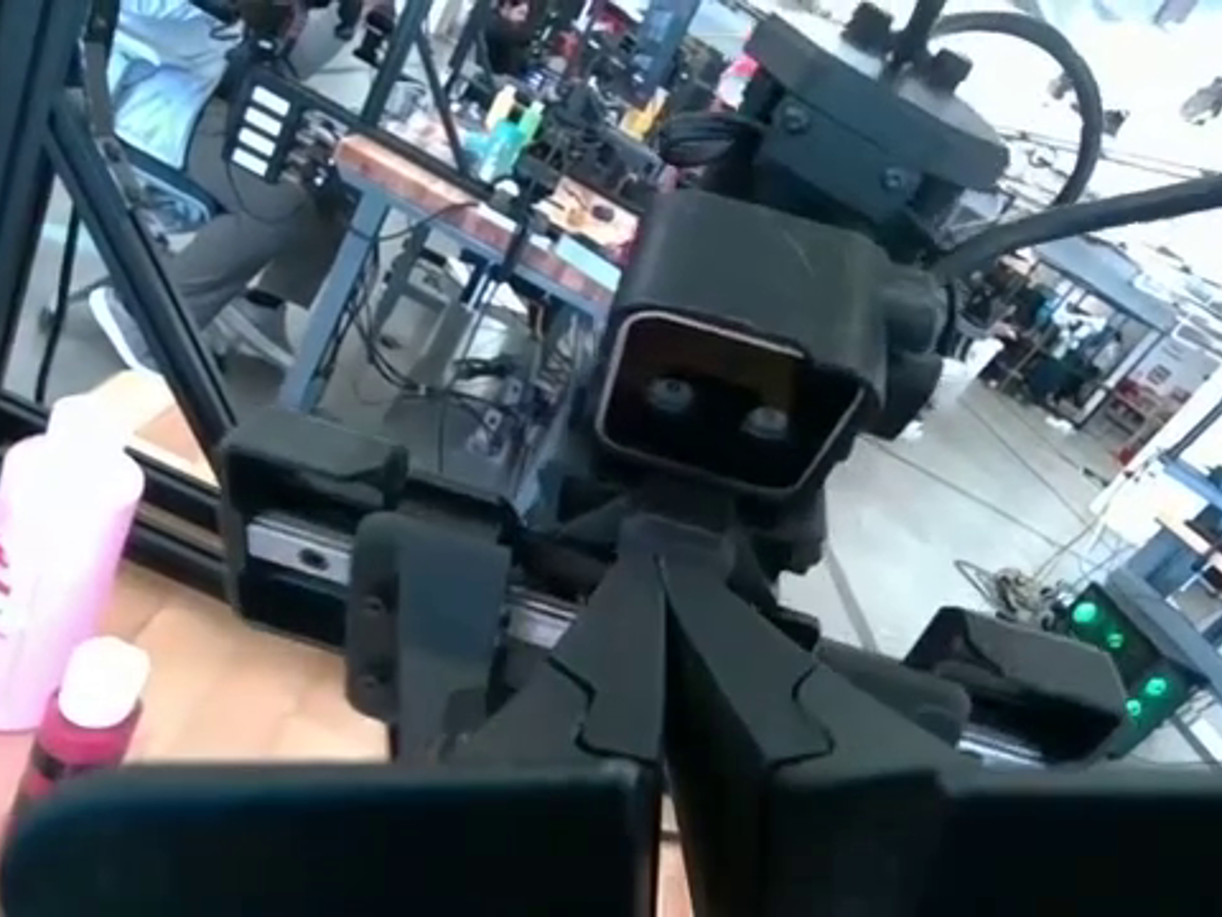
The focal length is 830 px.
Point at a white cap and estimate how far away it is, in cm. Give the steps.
Pixel: (110, 666)
Edge pixels: (89, 726), (119, 637)
Size in pixels = √((119 - 89)² + (726 - 637)²) = 94 px
Physical size ≈ 3.3 cm
Depth = focal length · physical size / size in pixels = 830 · 3.3 / 94 = 29.1 cm
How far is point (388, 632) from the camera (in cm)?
16.1
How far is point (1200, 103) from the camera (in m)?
4.136
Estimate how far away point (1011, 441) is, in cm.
480.0
